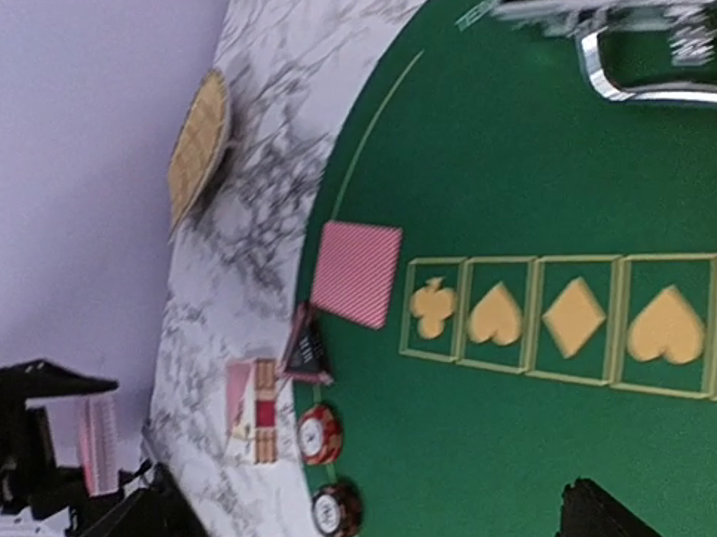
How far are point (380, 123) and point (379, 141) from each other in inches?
0.53

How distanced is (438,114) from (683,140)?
157 mm

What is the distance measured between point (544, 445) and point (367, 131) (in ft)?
0.807

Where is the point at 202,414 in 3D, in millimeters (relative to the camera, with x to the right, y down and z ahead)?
(-180, 169, 556)

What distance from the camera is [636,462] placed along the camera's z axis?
0.586 feet

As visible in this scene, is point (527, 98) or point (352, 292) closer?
point (527, 98)

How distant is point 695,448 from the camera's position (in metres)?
0.160

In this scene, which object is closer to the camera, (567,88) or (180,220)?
(567,88)

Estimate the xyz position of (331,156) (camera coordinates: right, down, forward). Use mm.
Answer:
(-21, -88, 398)

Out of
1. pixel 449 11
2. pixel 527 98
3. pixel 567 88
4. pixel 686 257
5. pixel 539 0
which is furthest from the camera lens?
pixel 449 11

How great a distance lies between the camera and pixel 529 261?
23.9cm

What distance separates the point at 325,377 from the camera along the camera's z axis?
356mm

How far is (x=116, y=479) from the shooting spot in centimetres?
28.1

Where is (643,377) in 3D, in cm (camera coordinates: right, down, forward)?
(11.6, 4.5, 18.4)

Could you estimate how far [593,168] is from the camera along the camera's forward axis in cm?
21.5

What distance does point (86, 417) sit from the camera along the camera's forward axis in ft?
0.909

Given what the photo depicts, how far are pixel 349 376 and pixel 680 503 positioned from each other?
0.744 feet

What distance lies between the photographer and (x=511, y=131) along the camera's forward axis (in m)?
0.257

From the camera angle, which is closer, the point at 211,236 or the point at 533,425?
the point at 533,425

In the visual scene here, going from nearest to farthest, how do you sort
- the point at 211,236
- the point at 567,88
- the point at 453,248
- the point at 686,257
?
the point at 686,257 → the point at 567,88 → the point at 453,248 → the point at 211,236

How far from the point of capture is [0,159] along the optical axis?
582 millimetres

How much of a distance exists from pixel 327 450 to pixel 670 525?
0.749 ft

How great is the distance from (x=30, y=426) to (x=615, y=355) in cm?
36.8
